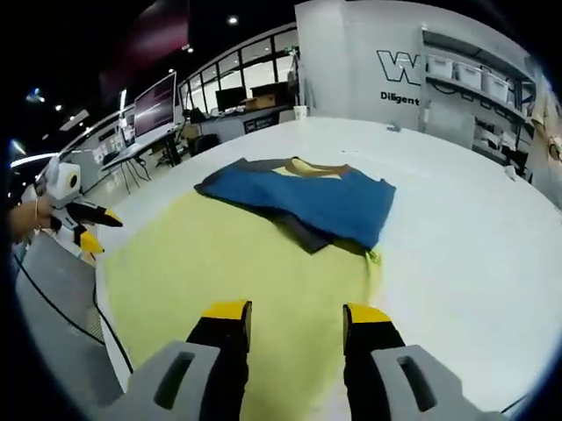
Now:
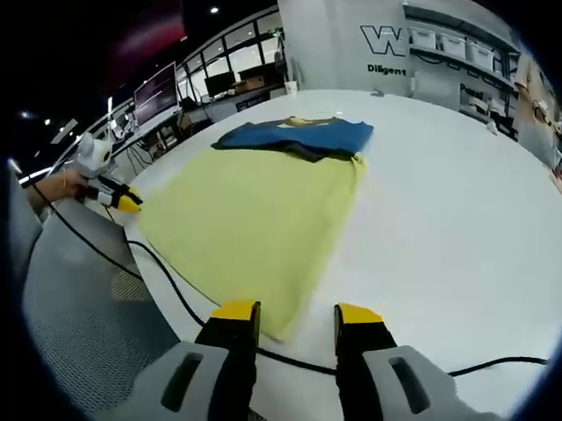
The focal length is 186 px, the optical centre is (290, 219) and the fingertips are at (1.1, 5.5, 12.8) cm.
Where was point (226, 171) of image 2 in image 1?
[204, 232]
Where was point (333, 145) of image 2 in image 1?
[342, 228]
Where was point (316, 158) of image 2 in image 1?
[316, 247]
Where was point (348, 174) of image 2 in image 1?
[358, 280]
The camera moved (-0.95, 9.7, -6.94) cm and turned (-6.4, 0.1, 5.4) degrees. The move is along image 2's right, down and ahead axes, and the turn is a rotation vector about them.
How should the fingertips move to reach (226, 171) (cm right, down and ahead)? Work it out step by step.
Same point in image 1: (204, 232)
Lens distortion: too large to triangulate
Depth ~ 29.7 cm
Right of the camera ~ -10.8 cm
Down from the camera ~ -8.1 cm
Offset = (right, down, depth) - fingertips = (-10.8, -8.1, 29.7) - (1.1, 5.5, 12.8) = (-11.9, -13.6, 16.9) cm
Between the fingers? no
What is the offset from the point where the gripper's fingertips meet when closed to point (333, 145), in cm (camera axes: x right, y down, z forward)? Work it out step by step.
Same point in image 1: (342, 228)
Lens distortion: too large to triangulate
Depth ~ 27.1 cm
Right of the camera ~ 6.7 cm
Down from the camera ~ -11.7 cm
Offset = (right, down, depth) - fingertips = (6.7, -11.7, 27.1) - (1.1, 5.5, 12.8) = (5.6, -17.2, 14.3) cm
Between the fingers? no
